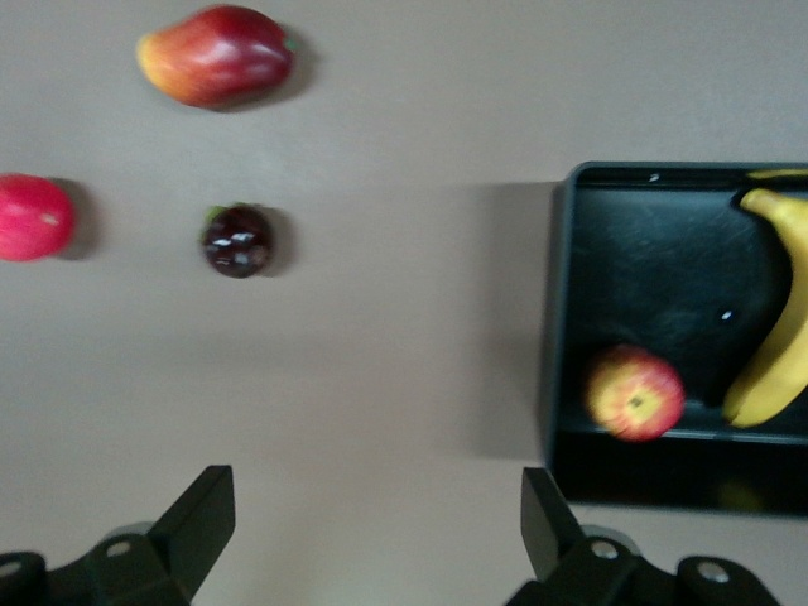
Input: Which of the image's two halves, left or right, should you print if you want the banana seen at 777,341 in the print?
Output: right
Input: Which side of the gripper, from the camera's view, would a correct description put the banana seen at 777,341 on, left or right?
Output: right
